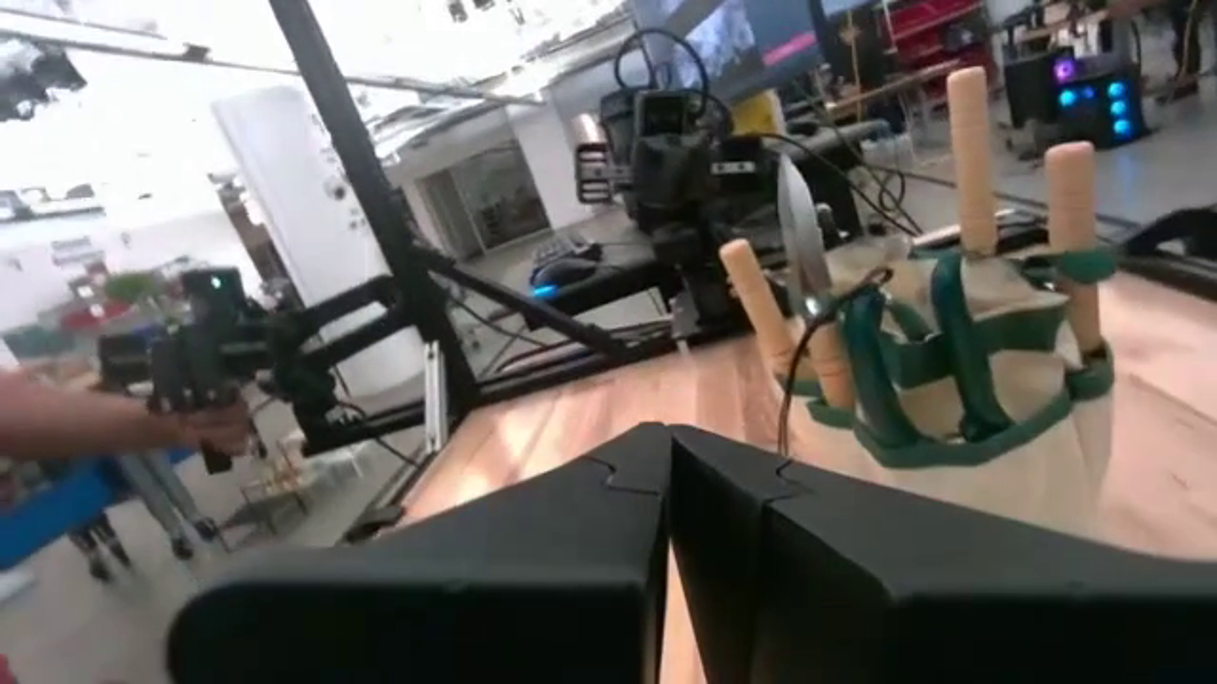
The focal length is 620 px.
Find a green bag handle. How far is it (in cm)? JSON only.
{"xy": [985, 418], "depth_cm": 25.3}
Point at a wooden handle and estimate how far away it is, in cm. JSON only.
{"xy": [1071, 158], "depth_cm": 25.5}
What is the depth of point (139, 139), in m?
3.486
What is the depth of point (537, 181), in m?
4.853
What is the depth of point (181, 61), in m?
3.205
